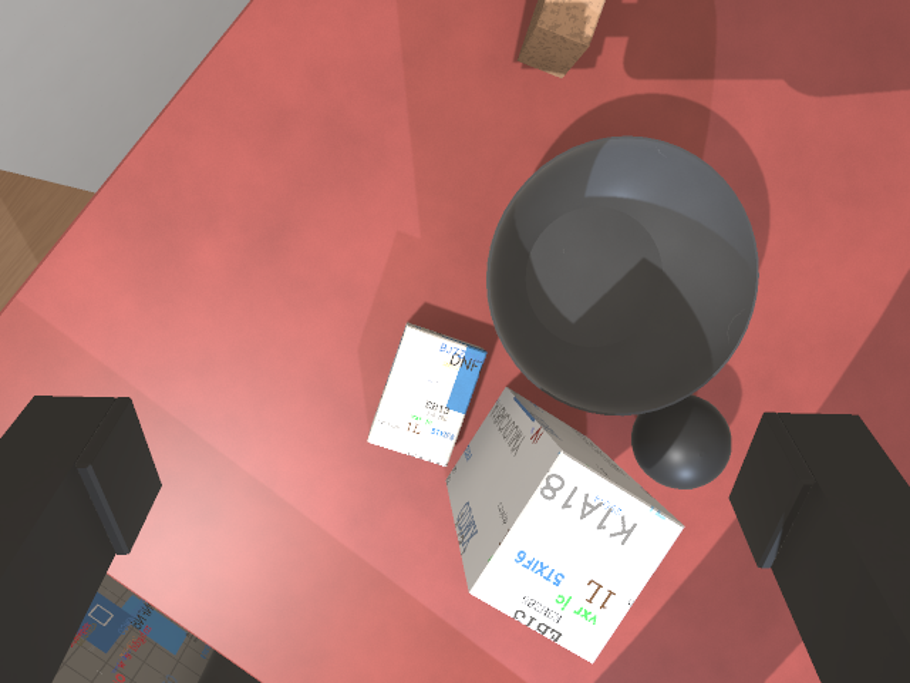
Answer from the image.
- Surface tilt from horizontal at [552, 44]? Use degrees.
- Around 90 deg
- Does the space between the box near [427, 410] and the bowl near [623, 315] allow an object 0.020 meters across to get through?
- No
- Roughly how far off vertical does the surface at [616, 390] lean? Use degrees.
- Around 27 deg
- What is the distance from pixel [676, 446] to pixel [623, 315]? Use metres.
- Around 0.073 meters
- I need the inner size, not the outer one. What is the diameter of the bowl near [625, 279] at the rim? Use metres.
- Around 0.121 meters
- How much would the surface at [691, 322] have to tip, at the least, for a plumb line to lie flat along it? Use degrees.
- Around 35 deg
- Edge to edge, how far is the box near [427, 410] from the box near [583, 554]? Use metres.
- Around 0.007 meters
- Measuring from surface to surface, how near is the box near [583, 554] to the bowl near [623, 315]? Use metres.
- Around 0.010 meters
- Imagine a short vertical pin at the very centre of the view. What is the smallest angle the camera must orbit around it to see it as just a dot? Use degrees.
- Around 8 deg
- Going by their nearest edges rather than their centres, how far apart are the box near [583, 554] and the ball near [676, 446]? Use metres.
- Around 0.017 meters
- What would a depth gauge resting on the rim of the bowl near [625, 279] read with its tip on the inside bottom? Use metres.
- Around 0.046 meters
